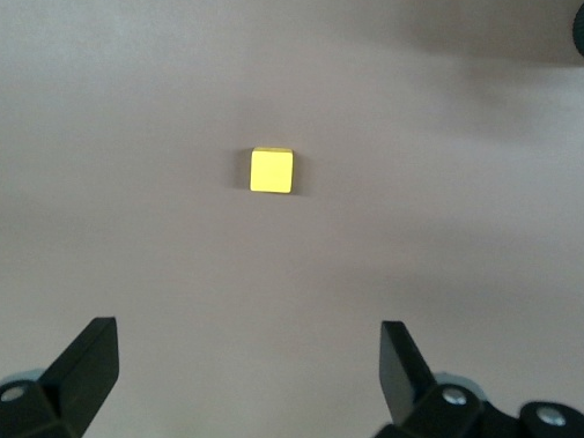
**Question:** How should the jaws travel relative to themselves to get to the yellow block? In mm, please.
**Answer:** Right: 0 mm, up: 24 mm, forward: 387 mm.

